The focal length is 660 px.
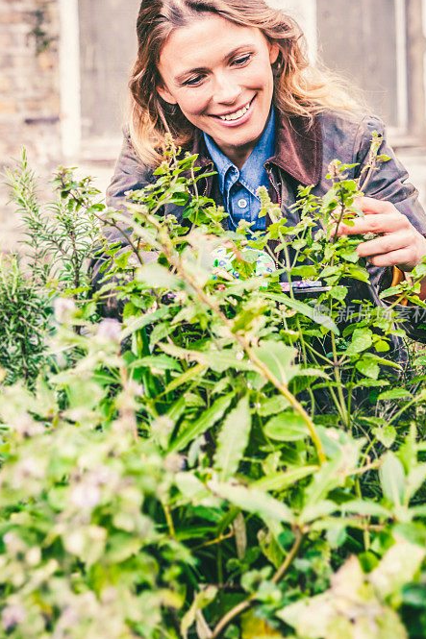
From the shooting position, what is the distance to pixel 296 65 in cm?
192

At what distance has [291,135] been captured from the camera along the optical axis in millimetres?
1803

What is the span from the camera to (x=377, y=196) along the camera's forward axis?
5.20 feet

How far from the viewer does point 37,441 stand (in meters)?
0.51

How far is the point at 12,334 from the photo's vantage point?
100cm

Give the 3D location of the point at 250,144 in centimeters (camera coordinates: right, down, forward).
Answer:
(10, -49, 185)

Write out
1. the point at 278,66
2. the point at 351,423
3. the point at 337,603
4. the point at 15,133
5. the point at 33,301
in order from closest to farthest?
1. the point at 337,603
2. the point at 351,423
3. the point at 33,301
4. the point at 278,66
5. the point at 15,133

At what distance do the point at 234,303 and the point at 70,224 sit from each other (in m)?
0.36

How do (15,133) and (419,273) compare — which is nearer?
(419,273)

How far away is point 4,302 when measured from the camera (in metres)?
1.01

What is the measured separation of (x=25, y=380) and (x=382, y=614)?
66cm

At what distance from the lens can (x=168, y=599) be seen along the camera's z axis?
532 mm

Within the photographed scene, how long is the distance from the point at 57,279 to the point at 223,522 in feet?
1.69

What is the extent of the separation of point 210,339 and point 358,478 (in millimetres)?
233

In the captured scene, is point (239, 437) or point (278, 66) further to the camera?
point (278, 66)

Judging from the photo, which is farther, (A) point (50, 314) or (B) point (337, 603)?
(A) point (50, 314)

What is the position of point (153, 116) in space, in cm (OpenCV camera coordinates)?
(-18, -60, 195)

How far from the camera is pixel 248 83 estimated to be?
165 centimetres

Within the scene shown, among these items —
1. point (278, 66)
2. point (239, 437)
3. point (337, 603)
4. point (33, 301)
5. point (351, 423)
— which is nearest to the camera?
point (337, 603)

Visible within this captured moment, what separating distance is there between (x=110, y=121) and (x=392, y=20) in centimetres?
217

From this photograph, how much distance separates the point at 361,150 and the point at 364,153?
1cm

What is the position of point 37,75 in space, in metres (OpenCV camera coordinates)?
(-1.09, -1.52, 4.10)

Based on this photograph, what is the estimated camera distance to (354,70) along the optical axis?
15.7 feet
